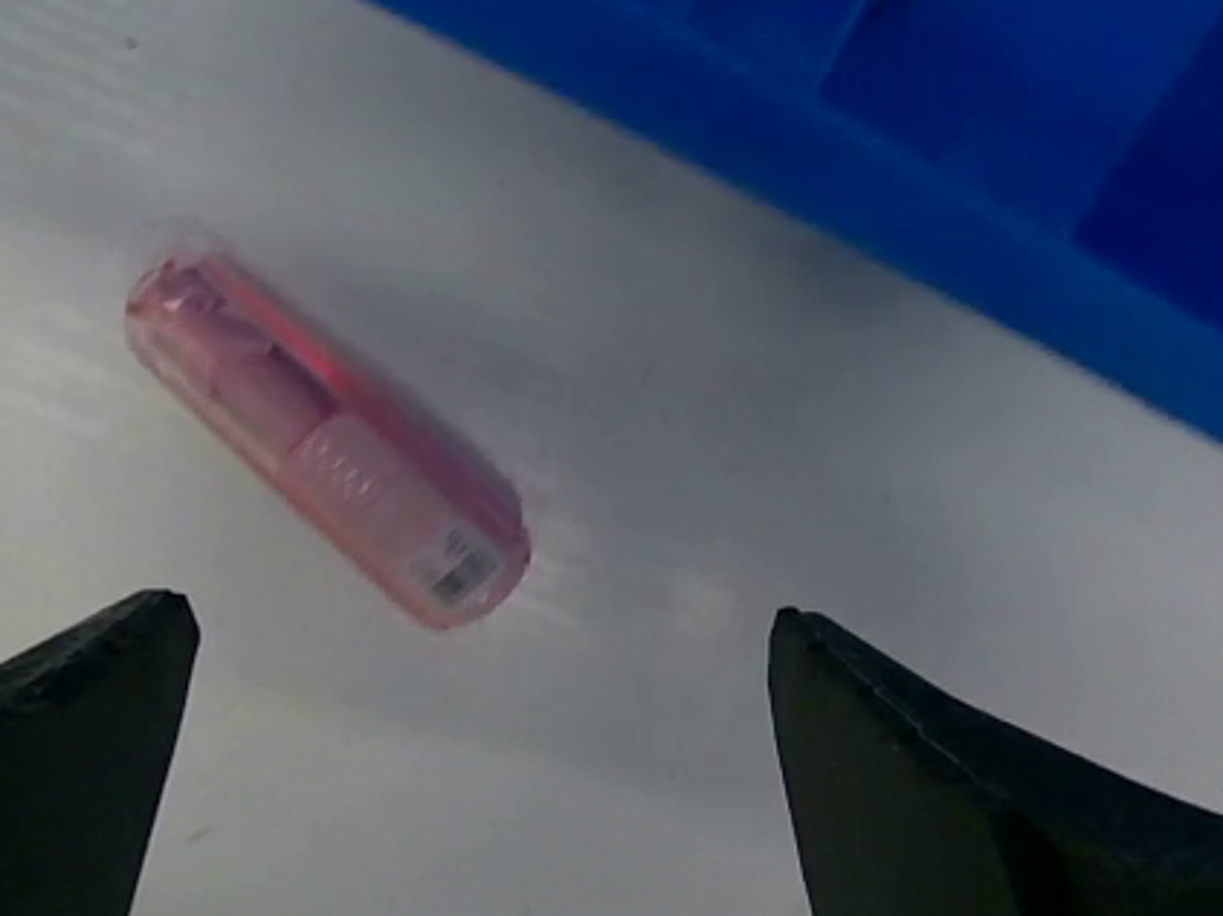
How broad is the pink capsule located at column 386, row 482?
2.7 cm
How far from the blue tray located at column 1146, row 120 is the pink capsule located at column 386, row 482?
14.6 cm
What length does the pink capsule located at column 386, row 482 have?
8.5 cm
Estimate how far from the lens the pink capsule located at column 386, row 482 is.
20.2 cm
